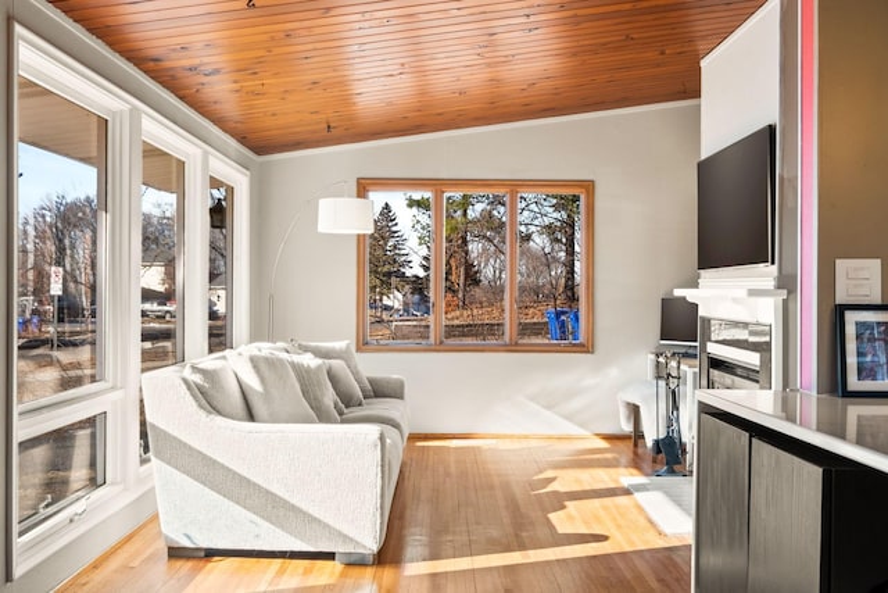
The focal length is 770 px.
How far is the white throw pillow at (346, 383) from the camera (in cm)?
526.6
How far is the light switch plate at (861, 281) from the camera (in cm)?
263.1
